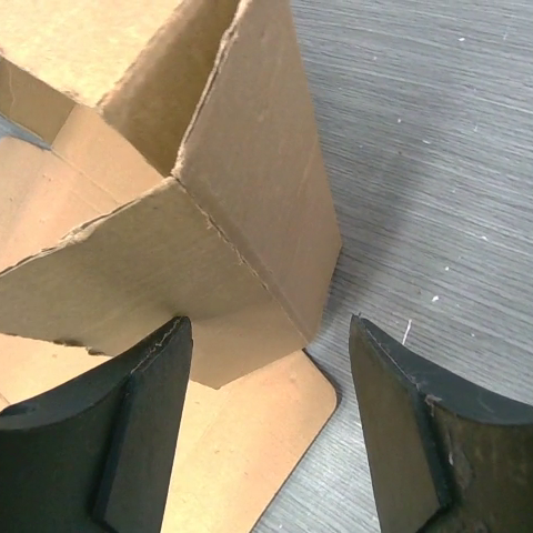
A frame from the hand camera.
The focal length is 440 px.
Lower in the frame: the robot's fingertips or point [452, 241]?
the robot's fingertips

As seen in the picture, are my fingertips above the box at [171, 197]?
no

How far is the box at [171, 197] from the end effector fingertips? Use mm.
69

